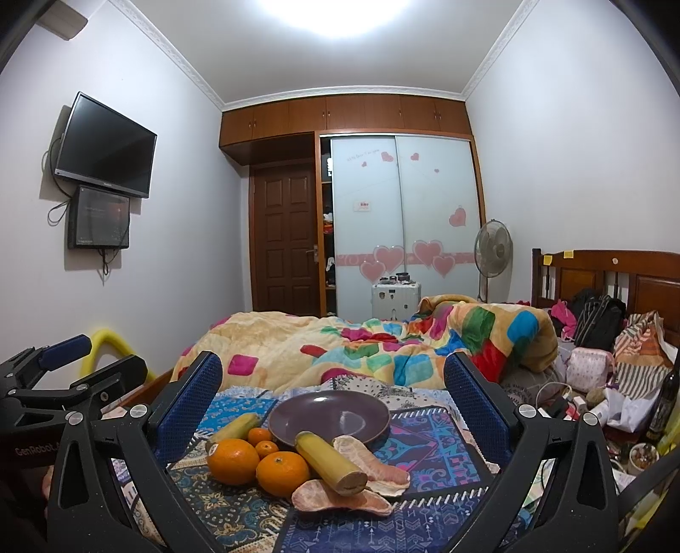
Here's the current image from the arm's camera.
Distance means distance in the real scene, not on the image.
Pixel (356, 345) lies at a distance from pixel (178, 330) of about 1.4m.
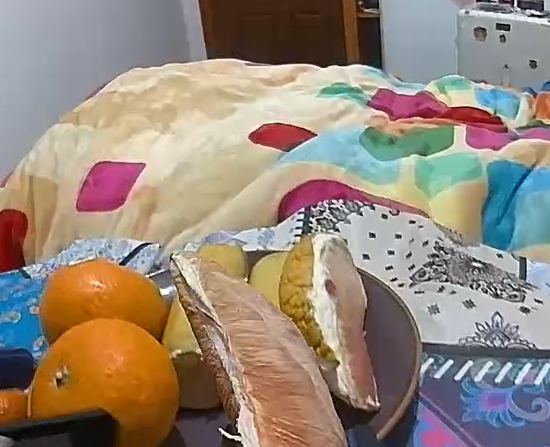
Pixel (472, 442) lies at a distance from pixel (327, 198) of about 0.3m.
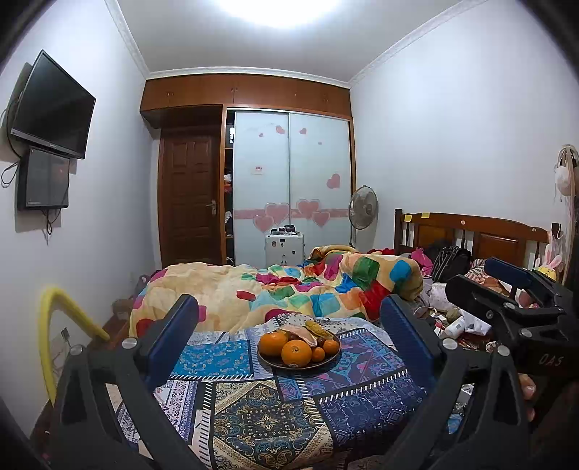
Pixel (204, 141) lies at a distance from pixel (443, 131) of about 2.7m.
